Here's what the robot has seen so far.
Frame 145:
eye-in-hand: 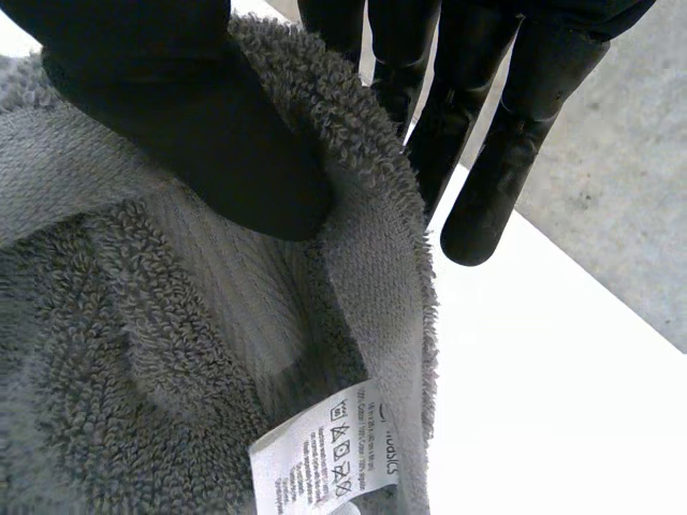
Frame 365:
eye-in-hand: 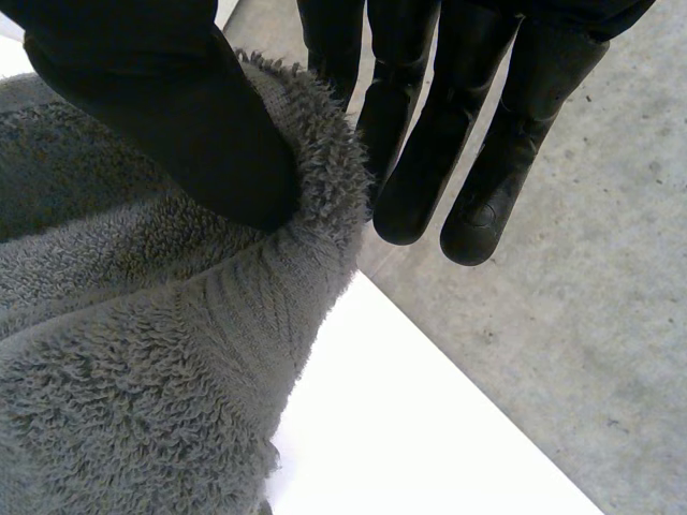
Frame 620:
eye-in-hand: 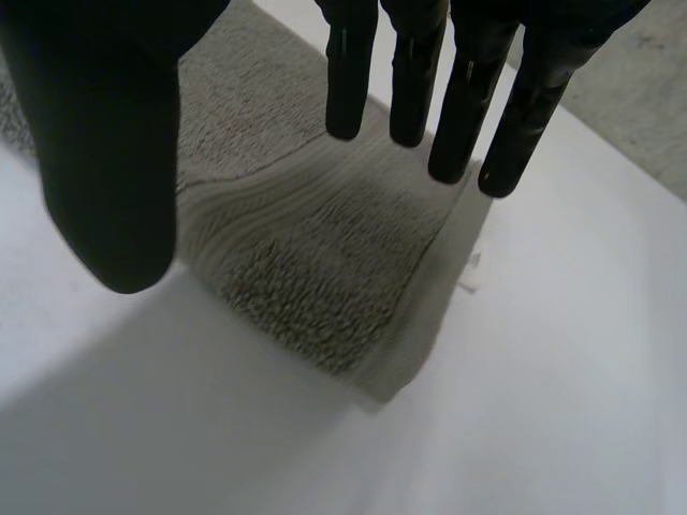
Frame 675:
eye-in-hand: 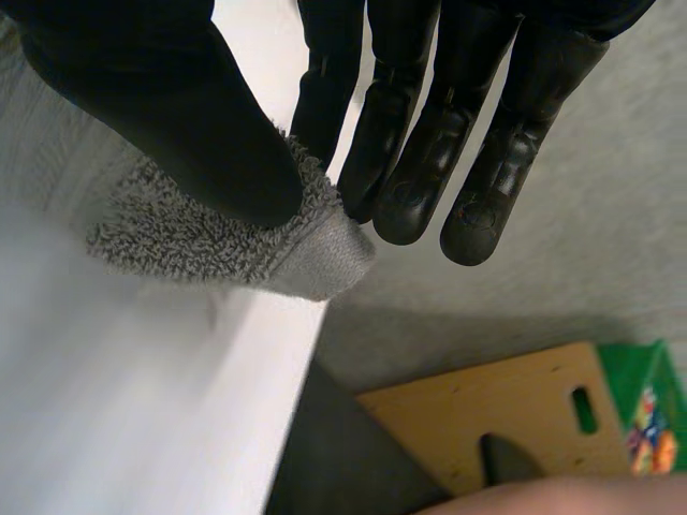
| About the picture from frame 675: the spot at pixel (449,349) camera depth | 97.5 cm |
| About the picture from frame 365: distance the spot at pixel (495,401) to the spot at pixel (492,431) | 8.5 cm |
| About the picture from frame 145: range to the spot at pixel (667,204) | 52.3 cm |
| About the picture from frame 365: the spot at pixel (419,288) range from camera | 71.8 cm |
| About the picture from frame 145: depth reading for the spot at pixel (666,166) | 51.4 cm |
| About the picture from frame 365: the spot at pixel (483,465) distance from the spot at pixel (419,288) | 28.9 cm |
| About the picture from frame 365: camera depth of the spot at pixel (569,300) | 61.7 cm |
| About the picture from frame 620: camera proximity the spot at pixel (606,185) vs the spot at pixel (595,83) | The spot at pixel (606,185) |
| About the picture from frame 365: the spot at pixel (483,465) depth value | 51.0 cm |
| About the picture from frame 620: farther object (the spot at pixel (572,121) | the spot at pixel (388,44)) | The spot at pixel (572,121) |
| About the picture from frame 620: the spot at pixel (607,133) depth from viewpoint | 55.9 cm |
